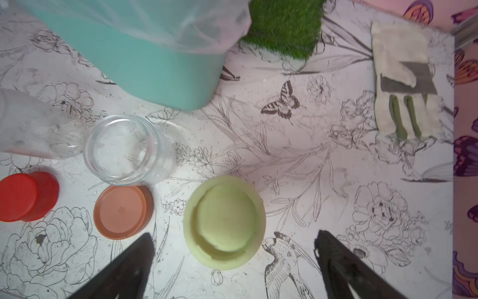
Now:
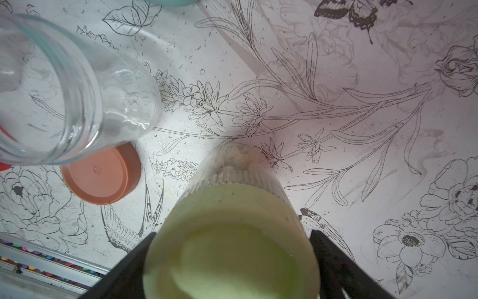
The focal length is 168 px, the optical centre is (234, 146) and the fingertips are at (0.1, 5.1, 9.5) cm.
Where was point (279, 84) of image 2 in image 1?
[247, 147]
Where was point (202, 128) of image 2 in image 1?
[201, 175]
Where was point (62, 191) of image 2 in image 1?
[81, 235]
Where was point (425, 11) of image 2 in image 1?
[313, 110]
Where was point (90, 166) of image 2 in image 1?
[116, 206]
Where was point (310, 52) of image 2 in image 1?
[261, 129]
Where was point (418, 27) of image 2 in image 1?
[312, 117]
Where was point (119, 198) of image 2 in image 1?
[133, 233]
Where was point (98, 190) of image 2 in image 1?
[118, 227]
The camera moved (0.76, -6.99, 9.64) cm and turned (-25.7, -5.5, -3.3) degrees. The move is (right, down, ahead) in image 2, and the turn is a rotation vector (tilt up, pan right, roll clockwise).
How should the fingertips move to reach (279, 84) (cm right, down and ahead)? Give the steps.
In image 1: (247, 147)
Lens distortion: small, but non-square pixels can throw off triangulation
Estimated depth ~ 18.4 cm
Right of the camera ~ 4.9 cm
Down from the camera ~ -6.3 cm
From the fingertips = (right, down, depth) - fingertips = (4.9, -6.3, 18.4) - (0.1, 5.1, 9.5) = (4.8, -11.4, 8.9) cm
Between the fingers? no
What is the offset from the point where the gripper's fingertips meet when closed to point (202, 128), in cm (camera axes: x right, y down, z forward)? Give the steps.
In image 1: (201, 175)
Lens distortion: small, but non-square pixels can throw off triangulation
Estimated depth ~ 19.7 cm
Right of the camera ~ -3.8 cm
Down from the camera ~ -1.9 cm
From the fingertips = (right, down, depth) - fingertips = (-3.8, -1.9, 19.7) - (0.1, 5.1, 9.5) = (-3.9, -7.0, 10.2) cm
Between the fingers? no
